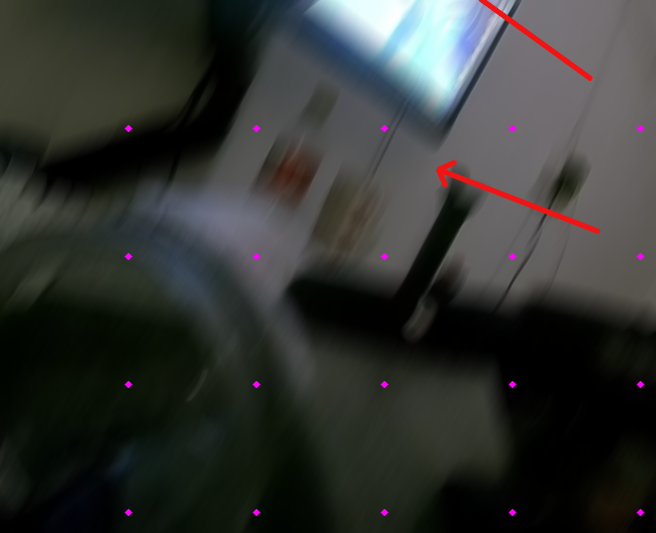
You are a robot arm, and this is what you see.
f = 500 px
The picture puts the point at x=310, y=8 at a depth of 15.3in.
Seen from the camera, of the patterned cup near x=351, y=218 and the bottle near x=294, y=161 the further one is the patterned cup.
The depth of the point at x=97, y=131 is 21.5in.
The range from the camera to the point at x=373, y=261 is 36.1in.
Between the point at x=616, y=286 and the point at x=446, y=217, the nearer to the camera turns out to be the point at x=446, y=217.
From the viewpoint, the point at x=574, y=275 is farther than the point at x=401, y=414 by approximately 49.4in.
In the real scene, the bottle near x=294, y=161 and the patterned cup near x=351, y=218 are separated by 5.0in, point to point.
